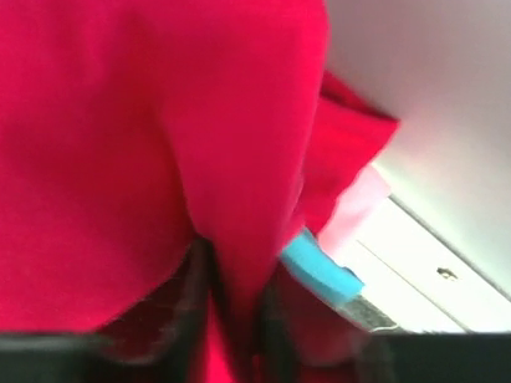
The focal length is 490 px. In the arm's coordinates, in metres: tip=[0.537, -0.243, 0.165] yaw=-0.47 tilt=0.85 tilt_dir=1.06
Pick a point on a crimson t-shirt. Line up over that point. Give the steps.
Crimson t-shirt: pixel (83, 133)
Going straight down, the gripper lands at: (231, 251)
Error right in the image ≈ -0.040 m
Error up in the image ≈ 0.035 m
Image right, in the arm's axes = (cos(yaw), sin(yaw)) = (cos(-0.47), sin(-0.47)) = (0.892, -0.453)
Image up, in the arm's axes = (-sin(yaw), cos(yaw)) = (0.453, 0.892)
Move = error right × image right + error up × image up = -0.040 × (0.892, -0.453) + 0.035 × (0.453, 0.892) = (-0.020, 0.049) m
Target = tip + move = (0.537, -0.243) + (-0.020, 0.049) = (0.517, -0.194) m
Length of the move = √((-0.020)² + 0.049²) = 0.053 m
Lined up already (within 0.02 m)? 0.053 ≥ 0.02, so no
